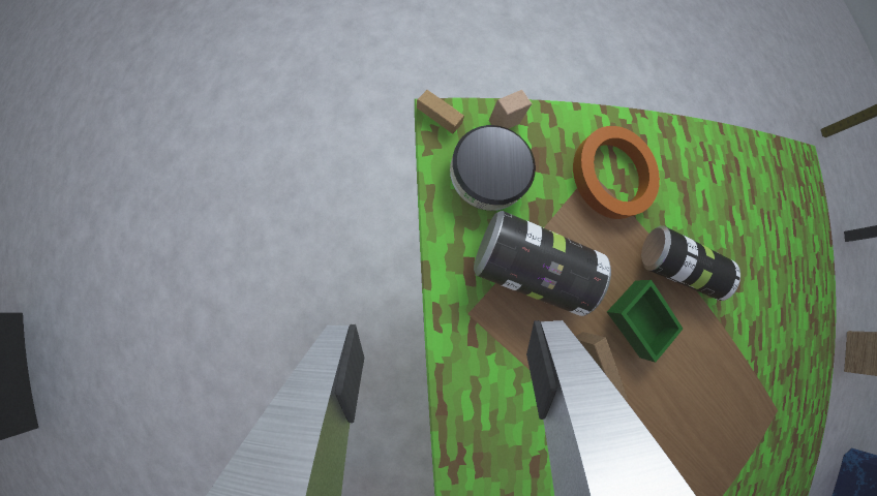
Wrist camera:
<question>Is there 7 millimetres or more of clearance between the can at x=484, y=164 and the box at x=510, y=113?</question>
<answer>no</answer>
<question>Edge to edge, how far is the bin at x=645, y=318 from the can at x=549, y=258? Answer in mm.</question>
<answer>40 millimetres</answer>
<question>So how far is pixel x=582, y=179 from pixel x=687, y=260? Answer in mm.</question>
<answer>148 millimetres</answer>
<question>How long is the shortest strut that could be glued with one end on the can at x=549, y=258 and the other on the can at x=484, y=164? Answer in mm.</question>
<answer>7 millimetres</answer>
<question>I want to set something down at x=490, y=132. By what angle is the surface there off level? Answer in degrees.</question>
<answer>2°</answer>
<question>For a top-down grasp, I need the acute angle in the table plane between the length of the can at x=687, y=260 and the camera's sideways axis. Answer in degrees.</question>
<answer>19°</answer>
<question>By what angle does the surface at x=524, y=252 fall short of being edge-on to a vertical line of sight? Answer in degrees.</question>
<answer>86°</answer>
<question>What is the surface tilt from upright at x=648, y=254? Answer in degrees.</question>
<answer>0°</answer>
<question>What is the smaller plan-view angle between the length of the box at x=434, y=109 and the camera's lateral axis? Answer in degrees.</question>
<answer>38°</answer>
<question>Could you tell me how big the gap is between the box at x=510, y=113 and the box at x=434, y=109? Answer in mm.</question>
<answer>30 millimetres</answer>
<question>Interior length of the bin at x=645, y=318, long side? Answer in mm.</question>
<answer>66 millimetres</answer>
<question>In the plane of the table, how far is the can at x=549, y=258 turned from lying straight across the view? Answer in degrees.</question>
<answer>21°</answer>
